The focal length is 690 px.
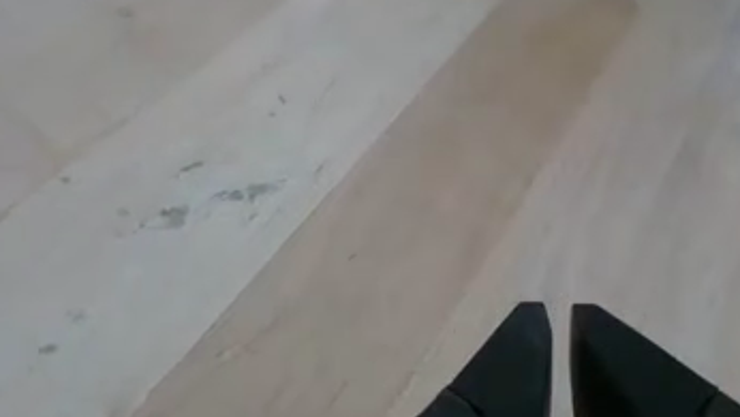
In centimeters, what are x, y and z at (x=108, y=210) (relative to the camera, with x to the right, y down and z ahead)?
(-5.7, 0.0, 16.7)

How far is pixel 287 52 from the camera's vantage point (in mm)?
203

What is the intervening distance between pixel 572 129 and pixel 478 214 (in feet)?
0.20

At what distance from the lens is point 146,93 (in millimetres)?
181

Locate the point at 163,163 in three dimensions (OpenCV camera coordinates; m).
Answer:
(-0.048, -0.011, 0.176)

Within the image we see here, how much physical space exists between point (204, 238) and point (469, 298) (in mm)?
74

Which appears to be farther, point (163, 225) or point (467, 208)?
point (467, 208)

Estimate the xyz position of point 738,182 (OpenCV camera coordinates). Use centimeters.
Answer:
(15.7, -1.1, 27.4)

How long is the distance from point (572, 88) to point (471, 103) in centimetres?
4.9

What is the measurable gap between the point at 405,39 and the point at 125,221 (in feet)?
0.34

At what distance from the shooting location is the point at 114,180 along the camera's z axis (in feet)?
0.56

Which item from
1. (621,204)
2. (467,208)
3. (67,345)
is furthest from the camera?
(621,204)

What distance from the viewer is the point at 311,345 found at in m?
0.17

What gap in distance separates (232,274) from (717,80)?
24.0 centimetres

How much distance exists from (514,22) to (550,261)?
0.304 ft

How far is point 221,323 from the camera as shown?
0.549 feet

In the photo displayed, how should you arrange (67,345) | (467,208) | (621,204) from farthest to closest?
(621,204) → (467,208) → (67,345)

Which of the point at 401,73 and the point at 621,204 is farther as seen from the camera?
the point at 621,204

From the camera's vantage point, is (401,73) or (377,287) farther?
(401,73)

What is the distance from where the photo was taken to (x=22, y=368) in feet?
0.49

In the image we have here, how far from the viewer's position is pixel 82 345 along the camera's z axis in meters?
0.15

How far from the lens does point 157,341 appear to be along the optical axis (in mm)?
160

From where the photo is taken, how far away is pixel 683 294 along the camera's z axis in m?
0.23
